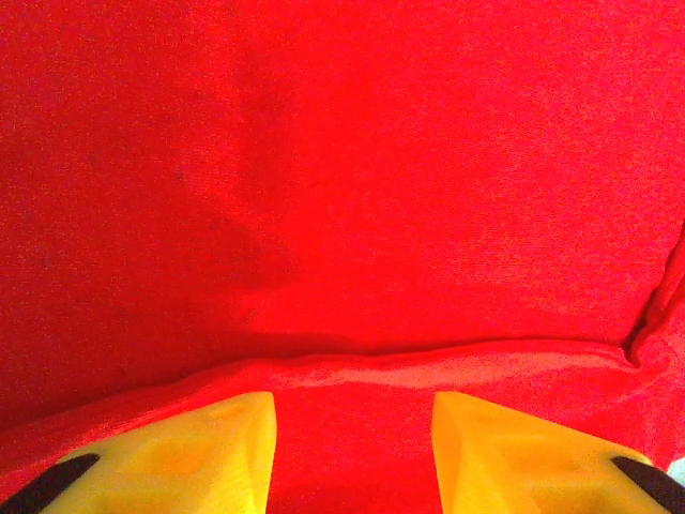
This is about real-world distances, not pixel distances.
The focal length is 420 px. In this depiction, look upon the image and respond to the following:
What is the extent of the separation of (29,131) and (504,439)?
0.099 metres

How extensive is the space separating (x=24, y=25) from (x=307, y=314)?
84mm

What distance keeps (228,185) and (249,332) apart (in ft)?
0.127

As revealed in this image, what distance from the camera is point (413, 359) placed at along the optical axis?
14.2 centimetres

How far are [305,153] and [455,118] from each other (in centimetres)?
4.9

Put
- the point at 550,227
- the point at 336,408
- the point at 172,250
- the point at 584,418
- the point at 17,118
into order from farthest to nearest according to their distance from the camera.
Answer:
the point at 584,418 → the point at 550,227 → the point at 336,408 → the point at 172,250 → the point at 17,118

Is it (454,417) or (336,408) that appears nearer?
(454,417)

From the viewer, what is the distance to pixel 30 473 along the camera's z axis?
0.296ft

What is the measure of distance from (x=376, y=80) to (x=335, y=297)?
5.8 centimetres

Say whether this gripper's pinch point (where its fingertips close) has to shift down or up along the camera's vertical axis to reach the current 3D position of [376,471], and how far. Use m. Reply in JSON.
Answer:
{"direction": "down", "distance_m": 0.042}

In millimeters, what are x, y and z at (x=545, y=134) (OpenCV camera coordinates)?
(67, -42, 142)

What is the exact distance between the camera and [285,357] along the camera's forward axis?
0.118m

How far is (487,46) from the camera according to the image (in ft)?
0.391

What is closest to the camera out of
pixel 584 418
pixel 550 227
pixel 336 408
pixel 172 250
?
pixel 172 250

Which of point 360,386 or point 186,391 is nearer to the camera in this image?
point 186,391

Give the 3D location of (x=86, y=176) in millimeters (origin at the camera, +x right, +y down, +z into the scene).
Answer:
(-51, -16, 81)

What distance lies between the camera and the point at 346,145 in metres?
0.107

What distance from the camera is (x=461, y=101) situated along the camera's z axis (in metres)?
0.121

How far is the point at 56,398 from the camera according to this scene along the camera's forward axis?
9.1cm

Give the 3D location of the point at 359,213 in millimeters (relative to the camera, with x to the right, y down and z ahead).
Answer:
(3, -12, 115)

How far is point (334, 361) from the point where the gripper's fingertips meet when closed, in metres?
0.033

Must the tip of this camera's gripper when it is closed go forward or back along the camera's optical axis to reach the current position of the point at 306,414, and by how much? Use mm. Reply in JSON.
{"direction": "forward", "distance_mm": 34}

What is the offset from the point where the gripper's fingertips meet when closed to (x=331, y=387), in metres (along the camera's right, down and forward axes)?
(-0.006, 0.004, 0.035)

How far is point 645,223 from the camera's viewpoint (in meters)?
0.189

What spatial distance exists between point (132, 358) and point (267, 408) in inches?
1.42

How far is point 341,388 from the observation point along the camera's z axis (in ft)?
0.428
